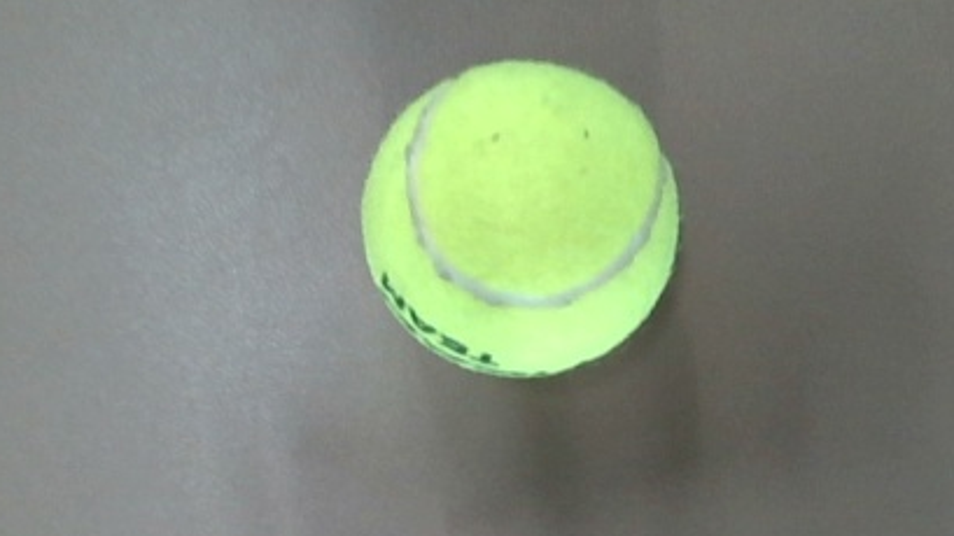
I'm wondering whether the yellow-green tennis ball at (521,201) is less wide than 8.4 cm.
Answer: yes
